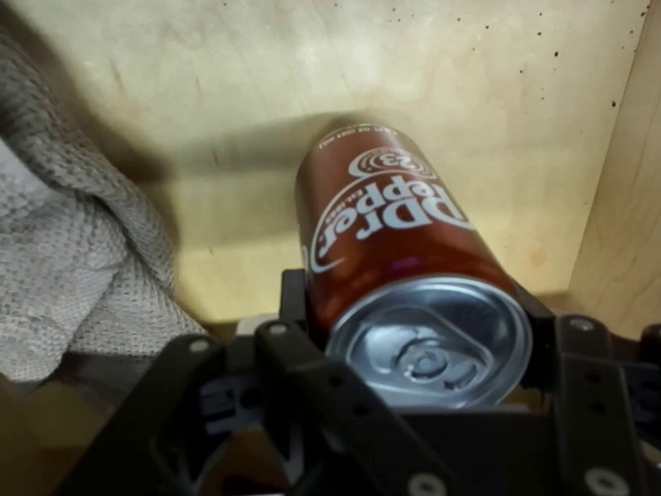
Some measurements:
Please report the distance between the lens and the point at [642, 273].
Approximately 22.4 centimetres.
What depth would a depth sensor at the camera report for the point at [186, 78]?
Approximately 20.3 centimetres.
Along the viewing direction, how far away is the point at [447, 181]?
Approximately 24.1 centimetres.
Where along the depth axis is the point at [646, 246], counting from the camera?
Approximately 22.0 centimetres.
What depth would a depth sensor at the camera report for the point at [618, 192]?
Approximately 23.5 centimetres.
